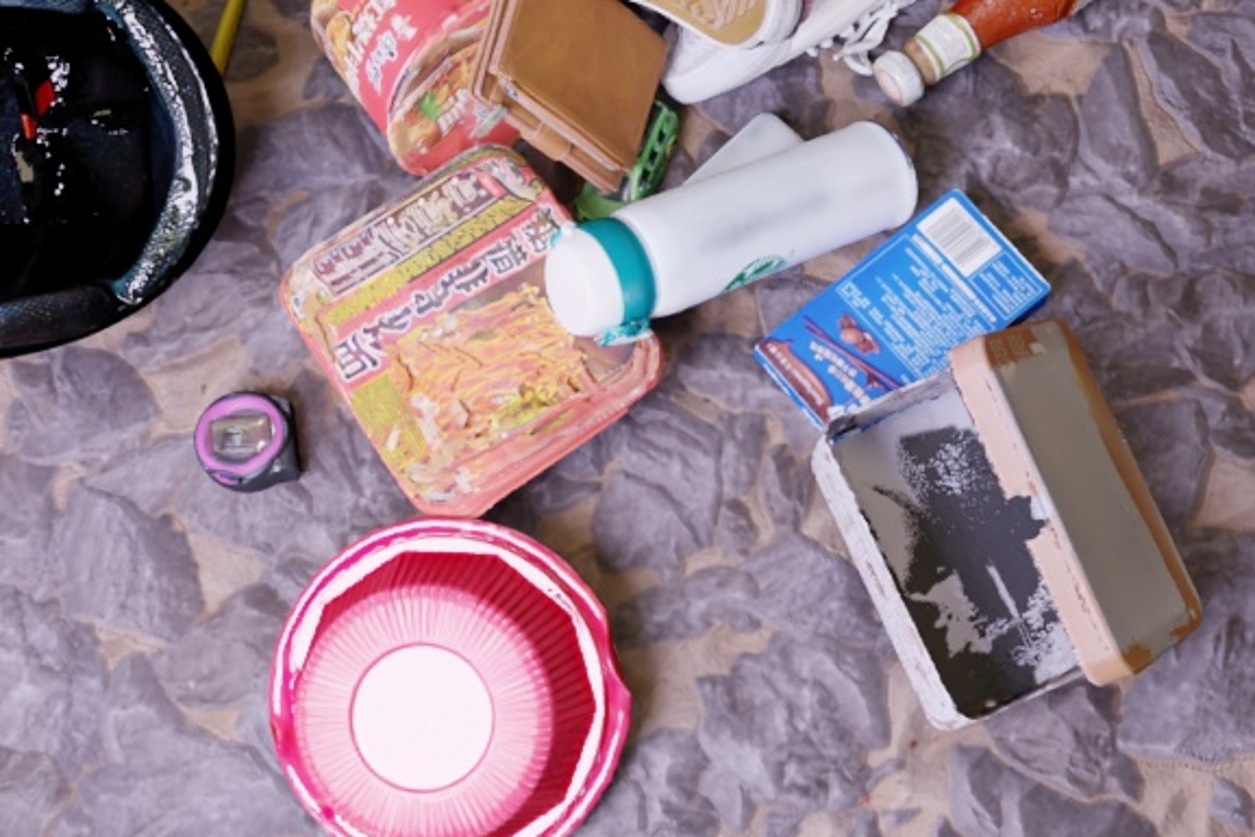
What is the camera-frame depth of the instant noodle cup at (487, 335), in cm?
113.7
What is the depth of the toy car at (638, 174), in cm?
120.3
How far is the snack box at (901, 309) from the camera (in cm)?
115.9
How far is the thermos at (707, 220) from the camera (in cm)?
112.0
